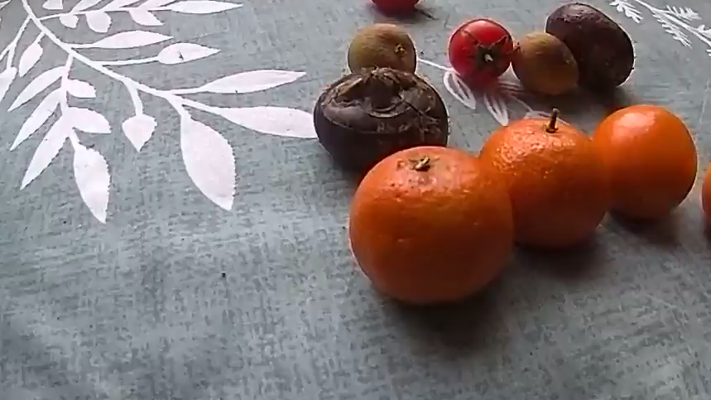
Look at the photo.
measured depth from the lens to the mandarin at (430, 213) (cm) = 11
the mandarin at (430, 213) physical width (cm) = 4
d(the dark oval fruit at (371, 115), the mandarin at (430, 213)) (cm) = 6
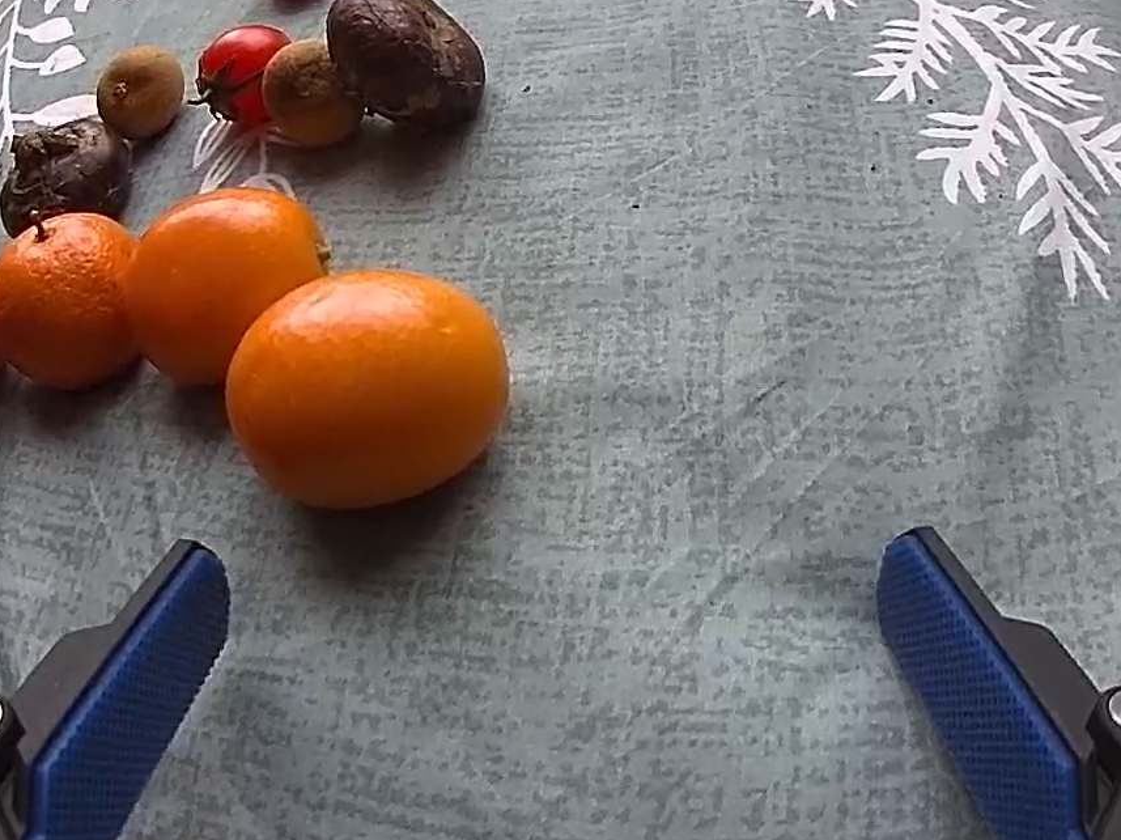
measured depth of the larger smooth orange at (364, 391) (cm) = 11
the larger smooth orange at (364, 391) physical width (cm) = 4
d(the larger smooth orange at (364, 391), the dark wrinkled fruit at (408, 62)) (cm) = 8
